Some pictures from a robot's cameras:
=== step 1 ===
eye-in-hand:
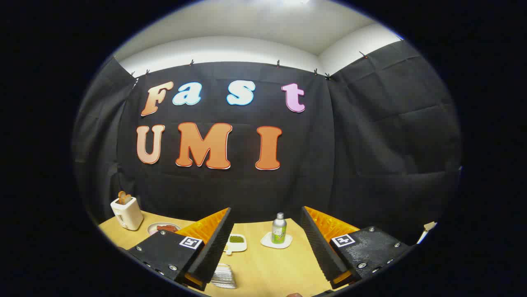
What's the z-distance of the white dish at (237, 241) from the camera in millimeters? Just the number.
453

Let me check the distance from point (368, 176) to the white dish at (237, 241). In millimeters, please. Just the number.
776

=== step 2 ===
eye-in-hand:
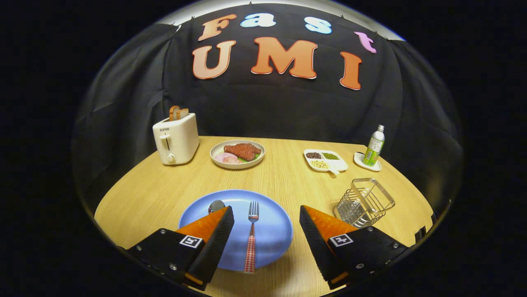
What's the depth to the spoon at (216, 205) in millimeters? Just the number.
249

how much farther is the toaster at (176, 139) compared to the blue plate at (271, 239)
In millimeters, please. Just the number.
158

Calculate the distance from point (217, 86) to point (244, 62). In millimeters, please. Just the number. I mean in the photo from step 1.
345

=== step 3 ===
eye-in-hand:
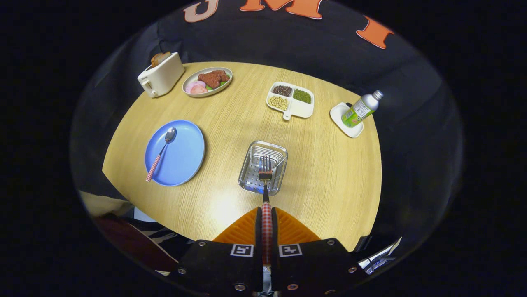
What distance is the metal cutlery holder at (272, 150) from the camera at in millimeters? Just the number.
245

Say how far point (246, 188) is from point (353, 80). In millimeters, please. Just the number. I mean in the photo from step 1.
1152

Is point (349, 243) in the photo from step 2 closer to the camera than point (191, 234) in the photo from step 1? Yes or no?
Yes.

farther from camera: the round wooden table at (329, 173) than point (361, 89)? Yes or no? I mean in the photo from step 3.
No.

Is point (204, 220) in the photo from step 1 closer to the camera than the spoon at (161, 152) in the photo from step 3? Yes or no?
Yes.

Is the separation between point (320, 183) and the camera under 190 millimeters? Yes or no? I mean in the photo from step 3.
No.

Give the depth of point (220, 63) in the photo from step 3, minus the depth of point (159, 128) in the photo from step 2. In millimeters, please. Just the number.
152

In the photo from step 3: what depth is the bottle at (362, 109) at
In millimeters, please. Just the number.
285

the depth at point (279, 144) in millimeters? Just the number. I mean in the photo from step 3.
350

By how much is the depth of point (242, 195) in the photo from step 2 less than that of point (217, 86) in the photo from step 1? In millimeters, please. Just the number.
485

